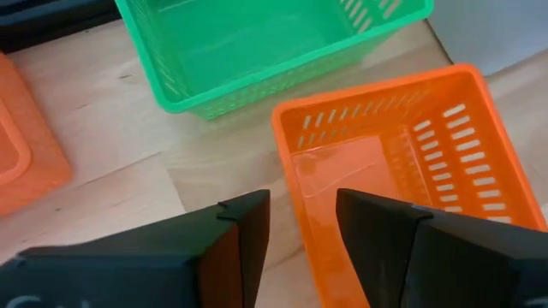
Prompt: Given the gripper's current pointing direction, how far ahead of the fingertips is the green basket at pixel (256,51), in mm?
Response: The green basket at pixel (256,51): 109 millimetres.

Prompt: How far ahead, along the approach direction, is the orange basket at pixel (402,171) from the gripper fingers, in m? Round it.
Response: That'd be 0.08 metres.

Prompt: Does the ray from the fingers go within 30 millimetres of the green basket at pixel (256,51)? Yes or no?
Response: no

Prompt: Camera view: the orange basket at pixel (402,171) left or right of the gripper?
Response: The orange basket at pixel (402,171)? right.

